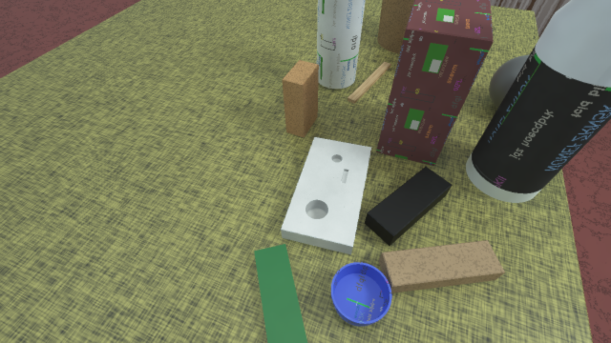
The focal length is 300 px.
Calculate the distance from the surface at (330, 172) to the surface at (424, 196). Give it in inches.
3.4 inches.
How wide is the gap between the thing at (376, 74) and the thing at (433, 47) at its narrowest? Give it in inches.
1.6 inches.
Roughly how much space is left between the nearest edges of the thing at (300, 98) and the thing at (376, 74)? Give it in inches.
2.0 inches.
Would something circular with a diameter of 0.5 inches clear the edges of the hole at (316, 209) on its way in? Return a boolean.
True
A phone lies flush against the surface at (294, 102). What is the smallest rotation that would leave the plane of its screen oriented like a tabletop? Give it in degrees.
90 degrees.
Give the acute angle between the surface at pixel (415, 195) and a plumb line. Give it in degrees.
90 degrees.
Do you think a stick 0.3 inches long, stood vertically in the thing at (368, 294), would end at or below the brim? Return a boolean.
True
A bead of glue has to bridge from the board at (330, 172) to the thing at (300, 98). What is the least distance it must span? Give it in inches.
0.7 inches.
